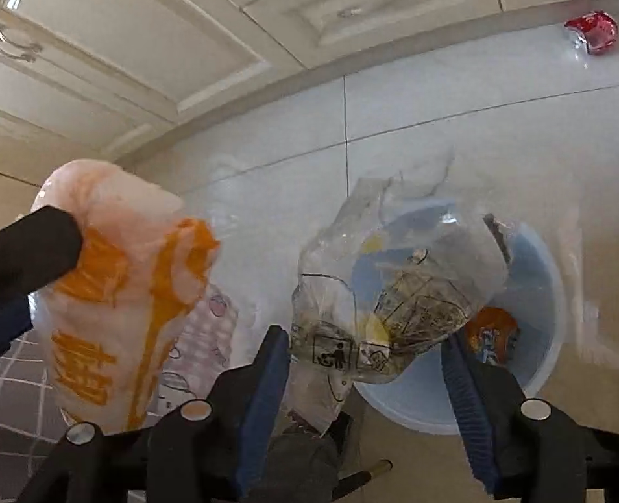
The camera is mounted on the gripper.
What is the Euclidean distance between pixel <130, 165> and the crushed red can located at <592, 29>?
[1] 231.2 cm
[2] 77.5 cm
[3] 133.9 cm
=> [3]
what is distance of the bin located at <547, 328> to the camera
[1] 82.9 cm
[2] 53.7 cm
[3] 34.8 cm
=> [3]
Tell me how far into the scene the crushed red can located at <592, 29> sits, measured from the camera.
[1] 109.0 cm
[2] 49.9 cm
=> [2]
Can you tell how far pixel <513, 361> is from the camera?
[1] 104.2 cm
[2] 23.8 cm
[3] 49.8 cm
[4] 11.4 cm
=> [3]
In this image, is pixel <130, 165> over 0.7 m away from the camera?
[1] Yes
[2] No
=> [1]
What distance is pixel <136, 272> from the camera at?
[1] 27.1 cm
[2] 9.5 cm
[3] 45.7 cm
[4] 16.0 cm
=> [2]
